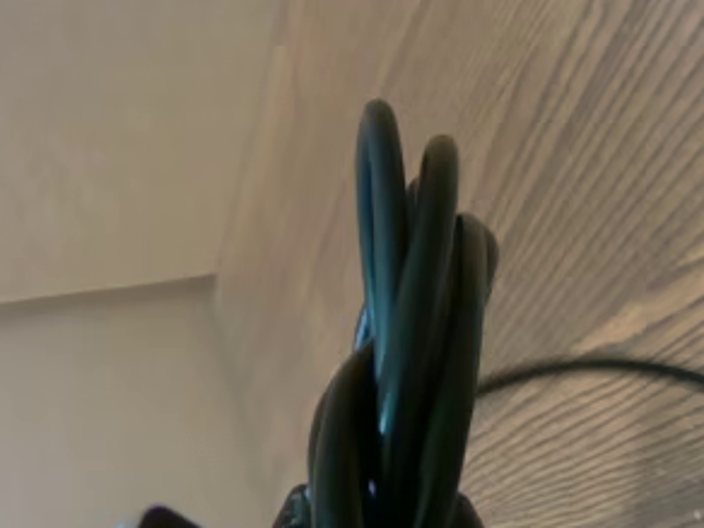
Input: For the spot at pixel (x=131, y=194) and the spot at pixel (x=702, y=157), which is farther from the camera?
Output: The spot at pixel (x=131, y=194)
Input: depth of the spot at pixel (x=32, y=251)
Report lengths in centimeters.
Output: 84.8 cm
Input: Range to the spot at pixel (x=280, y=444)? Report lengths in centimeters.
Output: 88.4 cm
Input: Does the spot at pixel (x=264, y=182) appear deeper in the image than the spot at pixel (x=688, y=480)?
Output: Yes
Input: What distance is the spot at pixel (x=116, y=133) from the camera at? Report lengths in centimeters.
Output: 71.8 cm
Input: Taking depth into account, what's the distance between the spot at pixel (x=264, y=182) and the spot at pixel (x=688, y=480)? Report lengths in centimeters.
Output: 54.0 cm
